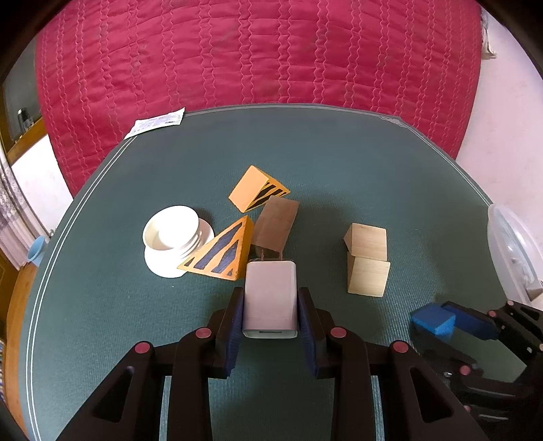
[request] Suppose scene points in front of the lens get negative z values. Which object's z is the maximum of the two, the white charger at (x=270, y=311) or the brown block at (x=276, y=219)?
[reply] the white charger
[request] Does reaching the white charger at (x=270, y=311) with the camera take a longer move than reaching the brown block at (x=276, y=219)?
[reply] no
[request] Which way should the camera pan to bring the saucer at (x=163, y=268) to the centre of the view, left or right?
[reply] left
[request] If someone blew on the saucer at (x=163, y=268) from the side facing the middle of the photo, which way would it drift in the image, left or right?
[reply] left
